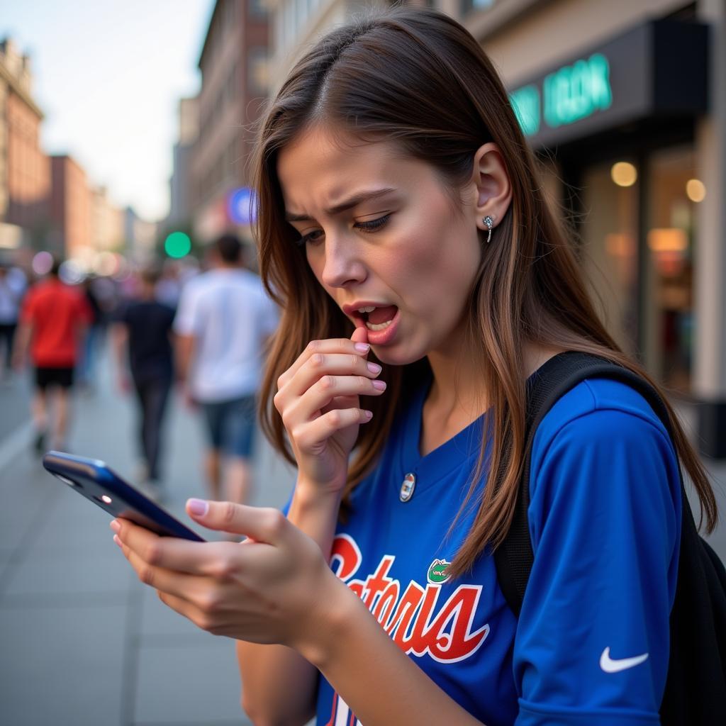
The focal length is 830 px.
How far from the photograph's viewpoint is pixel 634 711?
111 cm

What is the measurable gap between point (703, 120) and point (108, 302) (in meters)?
20.8

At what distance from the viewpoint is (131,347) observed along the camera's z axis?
7.86 m

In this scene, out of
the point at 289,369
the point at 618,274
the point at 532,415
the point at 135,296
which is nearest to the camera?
the point at 532,415

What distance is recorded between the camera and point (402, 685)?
1.23m

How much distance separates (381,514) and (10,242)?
60.1m

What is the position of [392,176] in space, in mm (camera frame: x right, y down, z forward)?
(53, -333, 1479)

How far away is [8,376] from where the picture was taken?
59.4 feet

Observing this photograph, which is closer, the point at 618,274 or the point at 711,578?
the point at 711,578

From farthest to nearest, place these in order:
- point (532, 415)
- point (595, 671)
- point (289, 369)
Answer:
point (289, 369) > point (532, 415) > point (595, 671)

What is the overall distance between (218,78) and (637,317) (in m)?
49.3

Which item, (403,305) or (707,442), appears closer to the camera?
(403,305)

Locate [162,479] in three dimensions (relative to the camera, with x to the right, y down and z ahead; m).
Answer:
(-2.03, 1.18, 8.37)

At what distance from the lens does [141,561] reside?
118 cm

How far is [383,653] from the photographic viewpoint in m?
1.23

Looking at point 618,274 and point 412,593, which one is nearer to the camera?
point 412,593

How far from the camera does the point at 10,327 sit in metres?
17.6

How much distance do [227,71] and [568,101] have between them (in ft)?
147

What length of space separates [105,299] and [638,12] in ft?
65.4

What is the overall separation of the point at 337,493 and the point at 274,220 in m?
0.60

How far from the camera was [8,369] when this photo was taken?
18.6 m

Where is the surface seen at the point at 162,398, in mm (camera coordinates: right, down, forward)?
(-1924, 337, 7938)

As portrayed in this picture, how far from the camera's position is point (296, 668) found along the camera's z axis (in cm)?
172
